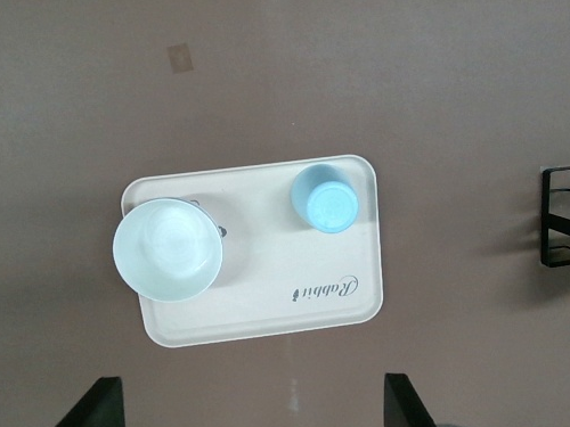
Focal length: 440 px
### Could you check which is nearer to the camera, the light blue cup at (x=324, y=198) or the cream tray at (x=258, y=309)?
The nearer one is the light blue cup.

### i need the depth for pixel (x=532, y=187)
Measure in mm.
Maybe 566 millimetres.

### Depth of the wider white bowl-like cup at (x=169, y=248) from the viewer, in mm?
Approximately 524 millimetres.

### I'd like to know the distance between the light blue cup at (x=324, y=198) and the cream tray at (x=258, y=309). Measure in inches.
About 7.5 inches.

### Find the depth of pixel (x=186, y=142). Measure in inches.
It's roughly 20.4 inches from the lens.

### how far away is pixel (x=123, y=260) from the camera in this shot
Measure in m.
I'd say 0.483 metres.

